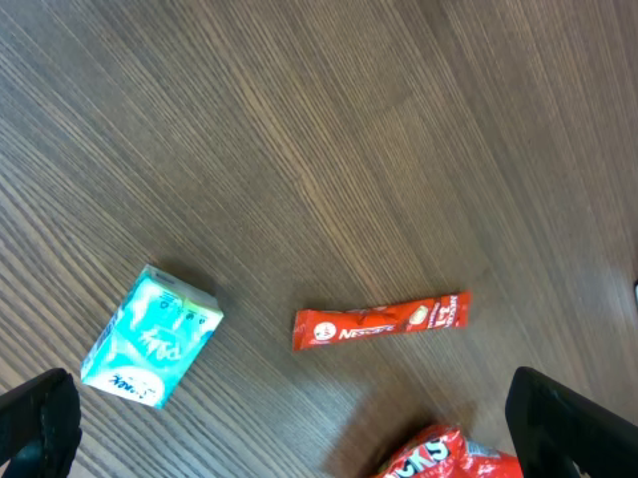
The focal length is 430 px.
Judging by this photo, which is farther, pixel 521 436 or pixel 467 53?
pixel 467 53

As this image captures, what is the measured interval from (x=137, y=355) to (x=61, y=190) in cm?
10.0

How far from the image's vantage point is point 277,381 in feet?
1.041

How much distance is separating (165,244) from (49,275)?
0.065 m

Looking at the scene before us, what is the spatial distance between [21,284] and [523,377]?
24.8 centimetres

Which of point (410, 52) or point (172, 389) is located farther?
point (410, 52)

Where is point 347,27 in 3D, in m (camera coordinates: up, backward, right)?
(0.126, -0.257, 0.017)

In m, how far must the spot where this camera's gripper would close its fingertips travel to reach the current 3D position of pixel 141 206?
0.182

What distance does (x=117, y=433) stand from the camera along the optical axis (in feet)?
0.916

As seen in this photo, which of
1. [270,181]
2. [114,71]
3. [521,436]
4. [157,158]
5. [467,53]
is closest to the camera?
[521,436]

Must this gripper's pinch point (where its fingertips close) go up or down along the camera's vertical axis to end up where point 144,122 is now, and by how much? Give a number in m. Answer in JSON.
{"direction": "up", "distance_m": 0.097}

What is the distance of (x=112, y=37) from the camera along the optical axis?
8.30 inches

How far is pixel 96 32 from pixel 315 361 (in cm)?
25.3

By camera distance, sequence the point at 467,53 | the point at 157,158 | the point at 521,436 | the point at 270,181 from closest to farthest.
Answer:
the point at 521,436, the point at 157,158, the point at 270,181, the point at 467,53

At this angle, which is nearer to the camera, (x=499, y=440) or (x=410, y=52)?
(x=410, y=52)

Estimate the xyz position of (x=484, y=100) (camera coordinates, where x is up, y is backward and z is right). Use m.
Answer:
(0.099, -0.312, 0.117)

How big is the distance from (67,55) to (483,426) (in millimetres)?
459

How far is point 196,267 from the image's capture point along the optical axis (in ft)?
0.870

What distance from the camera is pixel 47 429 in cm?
8.1

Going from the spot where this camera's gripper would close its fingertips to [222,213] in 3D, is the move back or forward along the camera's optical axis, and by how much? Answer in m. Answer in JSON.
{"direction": "forward", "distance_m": 0.167}

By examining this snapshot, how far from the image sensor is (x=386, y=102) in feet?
0.927

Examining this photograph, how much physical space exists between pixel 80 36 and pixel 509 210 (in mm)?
319

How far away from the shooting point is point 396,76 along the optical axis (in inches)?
11.02

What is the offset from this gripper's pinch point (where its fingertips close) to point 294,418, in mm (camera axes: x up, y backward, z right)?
(-107, -240, -13)

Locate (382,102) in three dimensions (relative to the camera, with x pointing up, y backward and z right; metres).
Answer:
(0.088, -0.281, 0.040)

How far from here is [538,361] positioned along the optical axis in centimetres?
43.4

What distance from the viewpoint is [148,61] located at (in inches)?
8.68
